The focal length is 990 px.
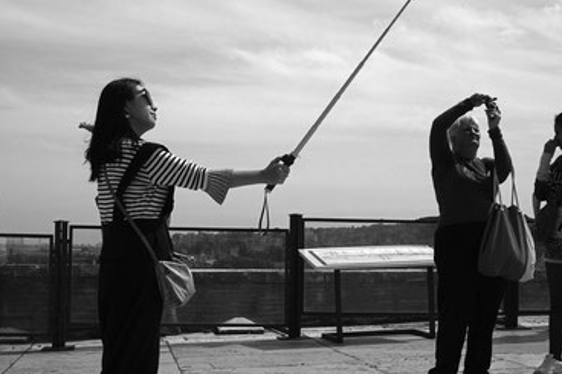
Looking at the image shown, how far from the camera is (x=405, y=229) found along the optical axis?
11.1 meters

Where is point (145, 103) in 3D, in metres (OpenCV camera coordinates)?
(-0.61, -0.38, 4.50)

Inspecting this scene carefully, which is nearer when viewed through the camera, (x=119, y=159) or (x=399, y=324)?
(x=119, y=159)

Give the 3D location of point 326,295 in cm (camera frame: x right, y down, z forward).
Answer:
(52, 126, 1147)

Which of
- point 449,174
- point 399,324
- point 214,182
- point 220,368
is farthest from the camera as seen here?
point 399,324

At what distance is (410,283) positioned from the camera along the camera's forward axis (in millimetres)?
14412

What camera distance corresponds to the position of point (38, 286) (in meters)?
10.7

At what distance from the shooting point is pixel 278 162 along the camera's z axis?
168 inches

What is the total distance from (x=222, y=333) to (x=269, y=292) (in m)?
0.84

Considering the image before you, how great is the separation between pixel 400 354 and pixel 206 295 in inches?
210

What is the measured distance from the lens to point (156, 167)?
169 inches

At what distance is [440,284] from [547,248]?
3.18ft

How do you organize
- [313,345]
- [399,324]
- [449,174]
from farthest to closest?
[399,324], [313,345], [449,174]

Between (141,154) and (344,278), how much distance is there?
37.7 ft

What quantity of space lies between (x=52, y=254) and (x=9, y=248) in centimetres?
43

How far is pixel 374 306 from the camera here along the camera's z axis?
13737 mm

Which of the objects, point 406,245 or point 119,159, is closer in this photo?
point 119,159

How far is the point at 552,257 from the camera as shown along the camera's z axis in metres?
6.87

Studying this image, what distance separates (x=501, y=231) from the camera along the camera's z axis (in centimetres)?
620

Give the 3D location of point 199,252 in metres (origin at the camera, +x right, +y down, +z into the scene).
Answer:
(-0.91, 0.74, 11.14)

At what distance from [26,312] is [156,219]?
6.63 meters

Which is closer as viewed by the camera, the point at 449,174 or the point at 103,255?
the point at 103,255

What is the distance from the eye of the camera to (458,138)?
648 cm
